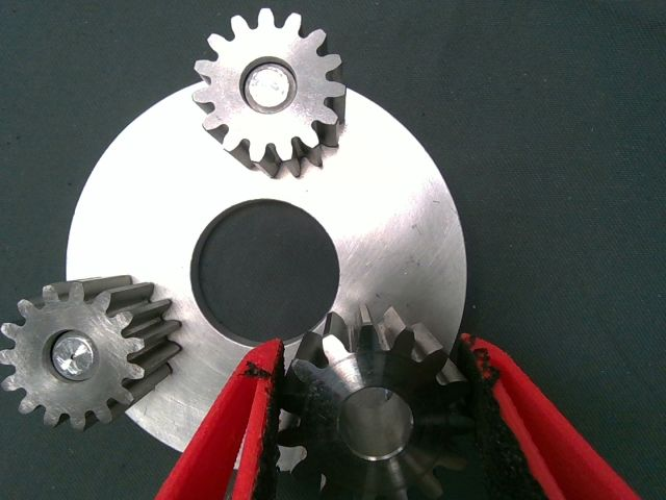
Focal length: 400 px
Query: Could you figure out which of the disc at x=396, y=208 and the smaller gear at x=375, y=416 is farther away? Reply in plain English.
Result: Of the disc at x=396, y=208 and the smaller gear at x=375, y=416, the more remote from the camera is the disc.
Query: Could you figure out which of the spot at x=85, y=426 and the spot at x=113, y=153 is farther away? Reply in plain English.
Result: Of the spot at x=85, y=426 and the spot at x=113, y=153, the more remote from the camera is the spot at x=113, y=153.
Query: How far off is the disc at x=396, y=208 from the smaller gear at x=375, y=416? Reply in plain English.
Result: A string stretched from the smaller gear at x=375, y=416 to the disc at x=396, y=208 would measure 7 cm.
